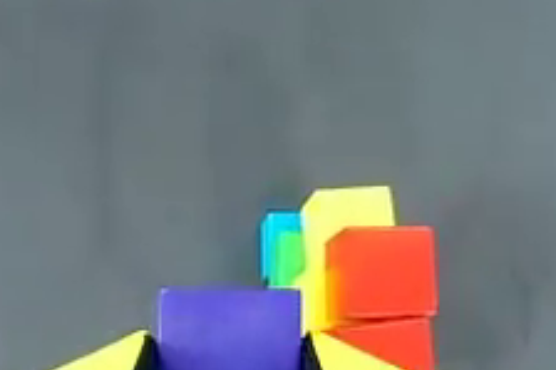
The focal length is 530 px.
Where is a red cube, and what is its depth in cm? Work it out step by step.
Location: (376, 266)
Opposite edges: (378, 229), (384, 319)
Span in pixels = sqrt((384 - 378)^2 + (319 - 229)^2) = 90 px
Actual span: about 2.9 cm
Depth = focal length * actual span / span in pixels = 530 * 2.9 / 90 = 17.1 cm
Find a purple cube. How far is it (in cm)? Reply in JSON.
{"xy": [227, 341], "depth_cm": 9.5}
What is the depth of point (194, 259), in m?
0.272
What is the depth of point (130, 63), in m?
0.313
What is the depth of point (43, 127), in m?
0.292
